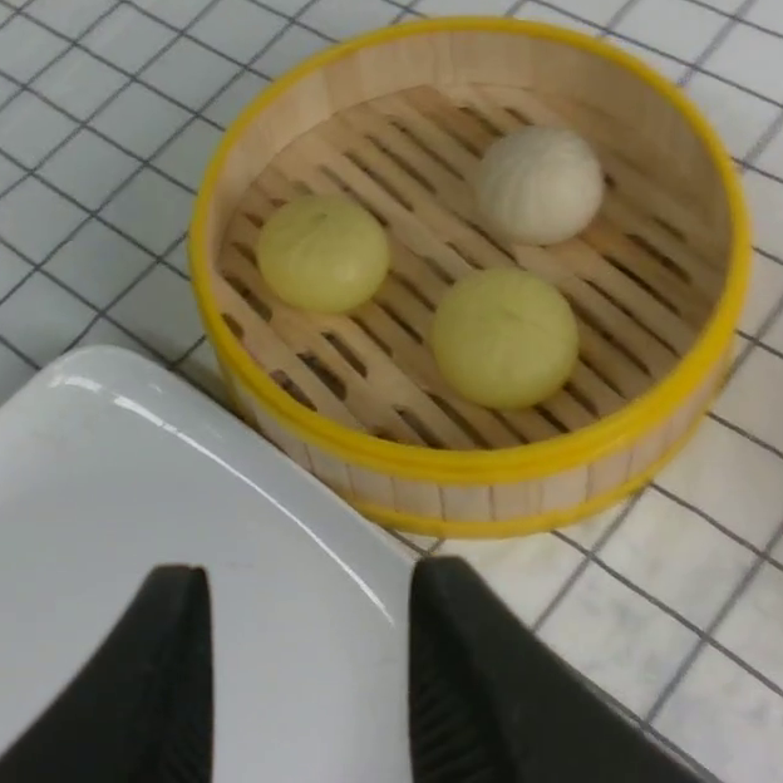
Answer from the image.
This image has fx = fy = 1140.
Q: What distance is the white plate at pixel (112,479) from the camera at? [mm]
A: Somewhere near 497 mm.
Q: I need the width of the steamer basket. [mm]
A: It's about 214 mm across.
